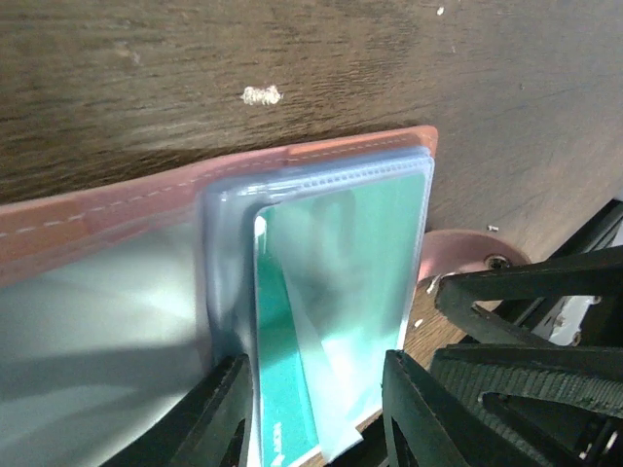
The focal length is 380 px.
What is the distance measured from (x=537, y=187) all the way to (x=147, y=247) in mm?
216

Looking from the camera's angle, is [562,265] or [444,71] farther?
[562,265]

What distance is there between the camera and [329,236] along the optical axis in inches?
3.53

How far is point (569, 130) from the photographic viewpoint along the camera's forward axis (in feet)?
0.701

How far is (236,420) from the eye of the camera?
0.262 feet

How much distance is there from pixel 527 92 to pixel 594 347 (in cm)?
11.0

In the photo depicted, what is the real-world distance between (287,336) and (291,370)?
1.2cm

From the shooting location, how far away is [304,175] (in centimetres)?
8.0

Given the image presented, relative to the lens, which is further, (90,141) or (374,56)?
(374,56)

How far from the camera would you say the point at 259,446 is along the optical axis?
0.344ft

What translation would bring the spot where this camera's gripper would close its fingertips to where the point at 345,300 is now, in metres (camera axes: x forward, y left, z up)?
(0.008, -0.007, 0.018)

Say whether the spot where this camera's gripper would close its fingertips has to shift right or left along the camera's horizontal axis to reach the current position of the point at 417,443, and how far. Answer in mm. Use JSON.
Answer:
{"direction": "right", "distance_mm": 18}

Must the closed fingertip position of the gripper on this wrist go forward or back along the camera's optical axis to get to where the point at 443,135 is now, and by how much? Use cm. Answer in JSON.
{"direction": "forward", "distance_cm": 3.2}

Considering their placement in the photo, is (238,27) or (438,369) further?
(438,369)

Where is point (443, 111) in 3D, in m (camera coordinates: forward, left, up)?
(0.121, -0.041, 0.040)

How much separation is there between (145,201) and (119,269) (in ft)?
0.041

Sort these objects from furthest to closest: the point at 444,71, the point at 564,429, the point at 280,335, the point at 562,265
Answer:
the point at 564,429 → the point at 562,265 → the point at 444,71 → the point at 280,335

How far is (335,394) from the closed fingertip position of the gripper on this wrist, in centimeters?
2.8

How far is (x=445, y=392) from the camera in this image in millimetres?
69

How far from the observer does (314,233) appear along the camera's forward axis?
8.6 centimetres

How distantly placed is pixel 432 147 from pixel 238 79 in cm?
7.5

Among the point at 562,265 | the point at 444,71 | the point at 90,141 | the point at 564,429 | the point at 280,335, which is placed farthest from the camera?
the point at 564,429

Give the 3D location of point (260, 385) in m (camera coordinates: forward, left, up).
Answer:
(0.095, 0.014, -0.037)

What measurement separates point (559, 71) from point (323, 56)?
146 mm

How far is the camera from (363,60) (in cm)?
9.1

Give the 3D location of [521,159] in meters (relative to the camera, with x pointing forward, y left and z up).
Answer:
(0.182, -0.099, 0.037)

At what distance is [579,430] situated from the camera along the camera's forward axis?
0.857ft
